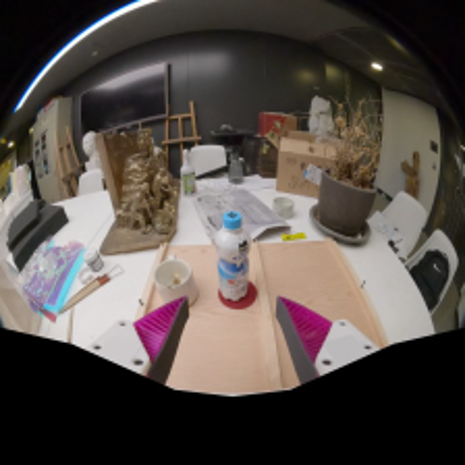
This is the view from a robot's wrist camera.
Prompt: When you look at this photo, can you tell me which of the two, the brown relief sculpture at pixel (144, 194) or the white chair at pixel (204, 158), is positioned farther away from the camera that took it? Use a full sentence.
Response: Ranking the brown relief sculpture at pixel (144, 194) and the white chair at pixel (204, 158) by depth, the farther comes out as the white chair.

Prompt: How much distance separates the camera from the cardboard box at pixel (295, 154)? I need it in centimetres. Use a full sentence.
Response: The camera is separated from the cardboard box at pixel (295, 154) by 76.4 cm.

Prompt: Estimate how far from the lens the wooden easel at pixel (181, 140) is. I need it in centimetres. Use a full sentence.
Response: The depth at the wooden easel at pixel (181, 140) is 203.9 cm.

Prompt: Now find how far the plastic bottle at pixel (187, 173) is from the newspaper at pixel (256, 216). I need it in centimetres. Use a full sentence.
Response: The distance of the newspaper at pixel (256, 216) from the plastic bottle at pixel (187, 173) is about 37.6 cm.

